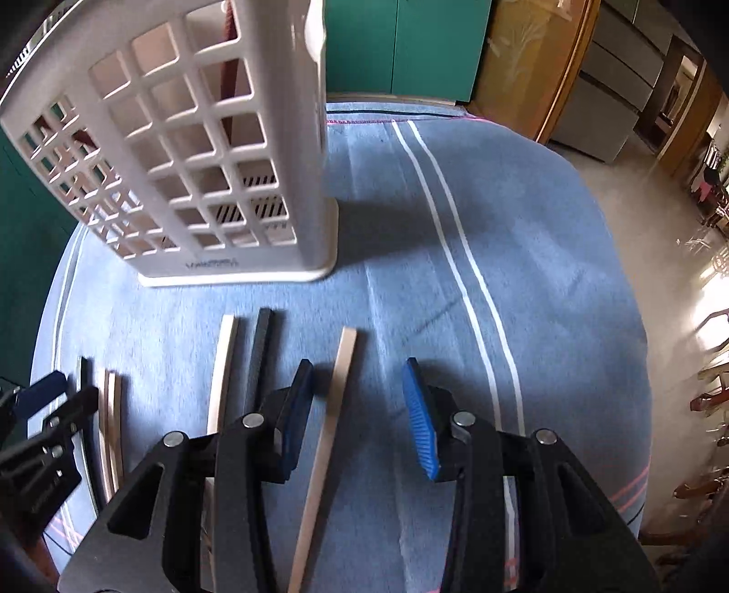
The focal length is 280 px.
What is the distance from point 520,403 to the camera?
12.1cm

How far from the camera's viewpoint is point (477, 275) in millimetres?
151

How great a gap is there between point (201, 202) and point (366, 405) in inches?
4.39

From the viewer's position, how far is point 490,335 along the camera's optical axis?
0.136 metres

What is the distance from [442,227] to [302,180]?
0.101 m

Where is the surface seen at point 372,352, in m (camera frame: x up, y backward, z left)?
(-0.027, -0.133, -0.005)

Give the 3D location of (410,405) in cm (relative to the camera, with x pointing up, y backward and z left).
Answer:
(-4.3, -10.3, -1.9)

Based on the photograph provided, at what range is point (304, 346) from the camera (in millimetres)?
134

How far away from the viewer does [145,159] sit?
0.067 meters

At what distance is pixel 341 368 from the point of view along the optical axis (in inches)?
5.05

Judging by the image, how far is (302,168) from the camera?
0.086m

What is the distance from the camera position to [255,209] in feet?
0.329

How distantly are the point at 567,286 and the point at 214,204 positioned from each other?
0.661 ft

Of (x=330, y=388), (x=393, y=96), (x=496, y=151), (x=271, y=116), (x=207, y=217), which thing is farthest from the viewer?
(x=393, y=96)

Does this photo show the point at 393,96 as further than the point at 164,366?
Yes

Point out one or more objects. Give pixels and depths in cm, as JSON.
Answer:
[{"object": "lone pale chopstick", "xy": [333, 397], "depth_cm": 12.3}]

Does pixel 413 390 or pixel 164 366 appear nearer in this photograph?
pixel 413 390

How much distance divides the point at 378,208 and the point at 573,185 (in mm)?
195
